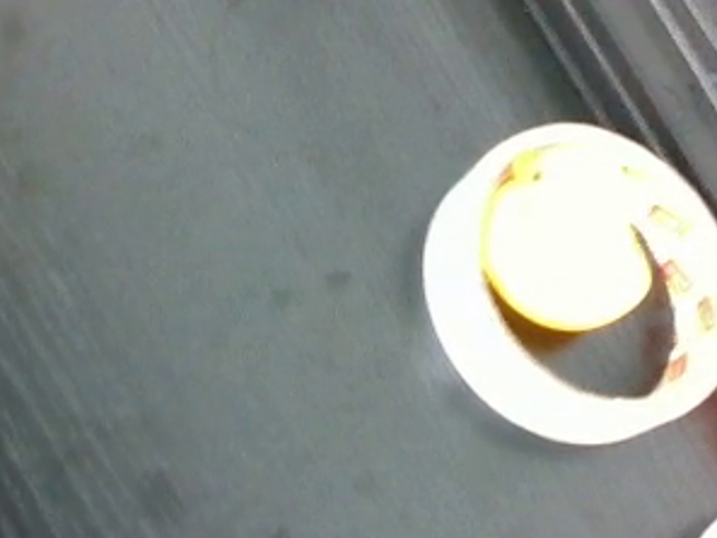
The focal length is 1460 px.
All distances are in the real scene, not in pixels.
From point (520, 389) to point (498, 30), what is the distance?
0.121 meters

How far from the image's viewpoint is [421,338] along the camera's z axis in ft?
1.349

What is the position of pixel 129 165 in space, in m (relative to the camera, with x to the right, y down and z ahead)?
(-0.061, -0.028, 0.391)

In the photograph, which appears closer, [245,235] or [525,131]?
[245,235]

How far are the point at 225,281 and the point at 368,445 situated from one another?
0.192 feet

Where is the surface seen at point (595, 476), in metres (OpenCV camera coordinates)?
(0.067, 0.059, 0.420)

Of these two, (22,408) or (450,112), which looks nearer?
(22,408)

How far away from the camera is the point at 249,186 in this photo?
0.405 metres

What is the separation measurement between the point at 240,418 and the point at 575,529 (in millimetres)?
102

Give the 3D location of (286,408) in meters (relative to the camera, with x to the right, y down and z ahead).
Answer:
(-0.019, 0.037, 0.385)

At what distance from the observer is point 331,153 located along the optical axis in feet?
1.381

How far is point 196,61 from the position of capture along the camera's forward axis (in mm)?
412

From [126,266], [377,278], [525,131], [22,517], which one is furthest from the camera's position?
[525,131]

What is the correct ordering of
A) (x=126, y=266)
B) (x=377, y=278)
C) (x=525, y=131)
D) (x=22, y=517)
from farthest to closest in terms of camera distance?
1. (x=525, y=131)
2. (x=377, y=278)
3. (x=126, y=266)
4. (x=22, y=517)

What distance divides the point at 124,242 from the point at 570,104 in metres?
0.157

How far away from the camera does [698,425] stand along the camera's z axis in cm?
44.2

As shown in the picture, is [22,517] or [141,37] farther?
[141,37]

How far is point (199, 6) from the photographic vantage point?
41.9 centimetres

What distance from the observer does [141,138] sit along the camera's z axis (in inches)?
15.56

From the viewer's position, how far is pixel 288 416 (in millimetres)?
385

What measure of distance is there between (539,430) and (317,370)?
6.6 cm

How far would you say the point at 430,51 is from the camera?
0.449 m

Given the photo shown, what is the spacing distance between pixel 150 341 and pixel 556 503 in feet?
0.405
